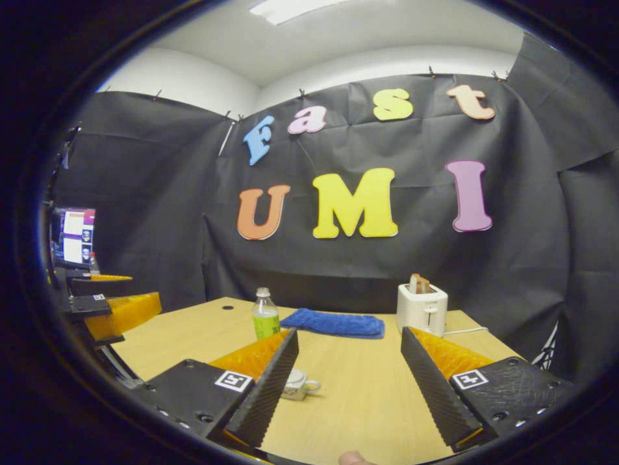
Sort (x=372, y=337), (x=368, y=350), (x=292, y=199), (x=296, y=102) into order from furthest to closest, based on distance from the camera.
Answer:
(x=296, y=102) > (x=292, y=199) > (x=372, y=337) > (x=368, y=350)

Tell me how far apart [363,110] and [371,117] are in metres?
0.08

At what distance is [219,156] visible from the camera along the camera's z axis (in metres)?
1.27

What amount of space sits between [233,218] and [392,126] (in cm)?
96.5

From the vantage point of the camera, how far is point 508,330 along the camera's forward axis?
1.403 feet

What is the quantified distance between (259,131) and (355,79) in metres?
0.75

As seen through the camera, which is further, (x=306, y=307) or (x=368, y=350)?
(x=306, y=307)

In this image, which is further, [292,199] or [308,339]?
[292,199]

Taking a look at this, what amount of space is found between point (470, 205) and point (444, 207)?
3.96 inches

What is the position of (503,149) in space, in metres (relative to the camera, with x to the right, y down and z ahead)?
(0.745, -0.399, 0.485)

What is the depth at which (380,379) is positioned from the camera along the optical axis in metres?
0.32

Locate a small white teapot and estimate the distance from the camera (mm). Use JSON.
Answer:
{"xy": [297, 383], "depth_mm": 261}

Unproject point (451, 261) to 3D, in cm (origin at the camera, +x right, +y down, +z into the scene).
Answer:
(50.0, 11.6, 60.4)

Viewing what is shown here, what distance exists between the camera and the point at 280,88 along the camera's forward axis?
1.67 meters

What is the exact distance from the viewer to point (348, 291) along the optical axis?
30.50 inches

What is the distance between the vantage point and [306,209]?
0.91 m

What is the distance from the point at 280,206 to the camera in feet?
3.20

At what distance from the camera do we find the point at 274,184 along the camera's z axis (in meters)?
1.02
